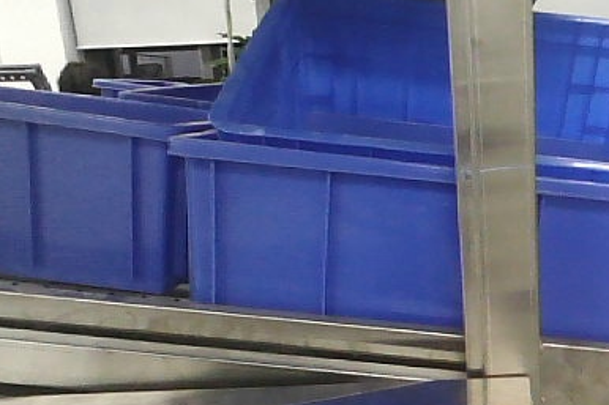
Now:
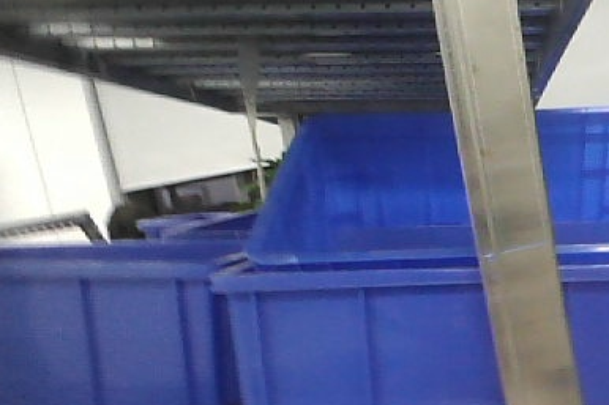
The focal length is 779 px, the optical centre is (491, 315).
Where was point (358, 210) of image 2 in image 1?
[331, 93]
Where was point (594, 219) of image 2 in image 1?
[575, 136]
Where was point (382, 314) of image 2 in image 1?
[347, 202]
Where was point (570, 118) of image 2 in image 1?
[564, 27]
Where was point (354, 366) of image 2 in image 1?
[311, 251]
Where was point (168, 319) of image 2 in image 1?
[118, 176]
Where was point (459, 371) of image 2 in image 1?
[419, 271]
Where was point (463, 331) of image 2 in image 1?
[427, 231]
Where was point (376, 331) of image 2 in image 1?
[338, 219]
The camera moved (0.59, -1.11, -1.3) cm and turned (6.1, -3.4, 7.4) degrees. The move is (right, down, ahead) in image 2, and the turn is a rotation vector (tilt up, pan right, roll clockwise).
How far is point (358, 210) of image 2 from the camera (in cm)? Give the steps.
In image 1: (331, 93)
Lens distortion: small
With the camera's turn undone = (331, 93) rotated by (-6.1, 3.4, -7.4) degrees = (361, 201)
Parallax in y = 201 - 210 = -9 px, too small to triangulate
Estimated depth ≈ 97.2 cm
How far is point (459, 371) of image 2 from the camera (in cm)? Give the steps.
In image 1: (419, 271)
Lens distortion: small
With the camera's turn undone = (419, 271) rotated by (-6.1, 3.4, -7.4) degrees = (466, 360)
Parallax in y = 360 - 371 = -11 px
Pixels from centre = 360 - 315 = 45 px
Depth = (focal length * move down - pixels from centre * move ahead) / parallax = (779 * (-1.11) - 45 * (-1.3)) / (-11) = (-864.69 - (-58.5)) / (-11) = -806.19 / (-11) = 73.3 cm
